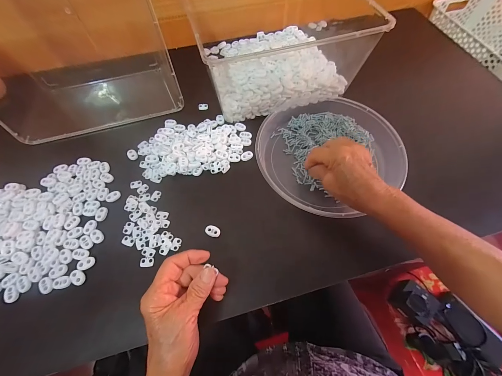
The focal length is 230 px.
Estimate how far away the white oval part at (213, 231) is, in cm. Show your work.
Edges: (204, 231), (220, 231)
Actual size: about 2.4 cm
Size in the image = 220 - 204 = 16 px
Depth = focal length * actual size / size in the image = 230 * 2.4 / 16 = 34.5 cm
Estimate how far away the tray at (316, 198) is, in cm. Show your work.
Edges: (255, 155), (407, 155)
Actual size: about 25.8 cm
Size in the image = 407 - 255 = 152 px
Depth = focal length * actual size / size in the image = 230 * 25.8 / 152 = 39.0 cm
